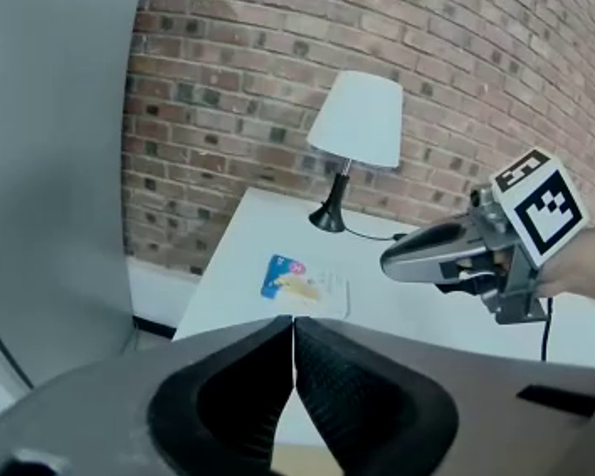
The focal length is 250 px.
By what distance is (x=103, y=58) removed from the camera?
37.2cm

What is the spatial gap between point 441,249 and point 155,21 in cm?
80.3

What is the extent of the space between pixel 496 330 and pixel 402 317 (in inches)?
8.99

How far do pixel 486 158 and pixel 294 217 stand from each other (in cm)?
65.5

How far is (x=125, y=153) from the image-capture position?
653 mm

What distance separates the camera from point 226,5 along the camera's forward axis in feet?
1.497

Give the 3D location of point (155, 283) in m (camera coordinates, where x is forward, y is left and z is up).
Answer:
(0.892, 0.531, -0.186)

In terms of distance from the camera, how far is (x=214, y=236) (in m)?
0.813

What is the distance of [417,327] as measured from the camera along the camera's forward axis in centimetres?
41.7

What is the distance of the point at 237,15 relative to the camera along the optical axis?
0.473 m

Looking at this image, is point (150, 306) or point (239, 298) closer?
point (239, 298)

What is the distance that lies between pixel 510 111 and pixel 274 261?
0.853 m

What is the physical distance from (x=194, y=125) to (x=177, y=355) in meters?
0.695

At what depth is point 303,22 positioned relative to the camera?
49.0 centimetres

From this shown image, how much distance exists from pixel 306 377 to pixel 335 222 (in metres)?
0.544

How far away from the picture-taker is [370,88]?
1.415 feet

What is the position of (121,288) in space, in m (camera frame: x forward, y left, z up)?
(0.802, 0.617, -0.200)

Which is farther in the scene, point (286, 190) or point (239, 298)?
point (286, 190)

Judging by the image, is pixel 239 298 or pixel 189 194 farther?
pixel 189 194

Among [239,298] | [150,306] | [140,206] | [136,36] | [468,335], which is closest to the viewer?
[239,298]

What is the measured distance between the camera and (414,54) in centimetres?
53.4

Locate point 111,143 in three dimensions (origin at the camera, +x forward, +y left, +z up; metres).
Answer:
(0.529, 0.479, 0.226)

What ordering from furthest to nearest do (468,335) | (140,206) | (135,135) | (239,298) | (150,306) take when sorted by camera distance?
1. (150,306)
2. (140,206)
3. (135,135)
4. (468,335)
5. (239,298)
